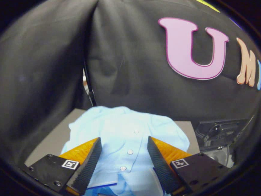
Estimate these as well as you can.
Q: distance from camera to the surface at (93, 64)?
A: Around 42.5 centimetres
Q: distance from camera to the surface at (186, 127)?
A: Around 23.3 centimetres
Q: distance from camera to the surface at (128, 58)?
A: Around 40.6 centimetres
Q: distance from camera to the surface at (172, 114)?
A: Around 52.2 centimetres
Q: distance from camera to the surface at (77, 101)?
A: Around 39.1 centimetres
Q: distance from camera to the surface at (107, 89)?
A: Around 50.3 centimetres
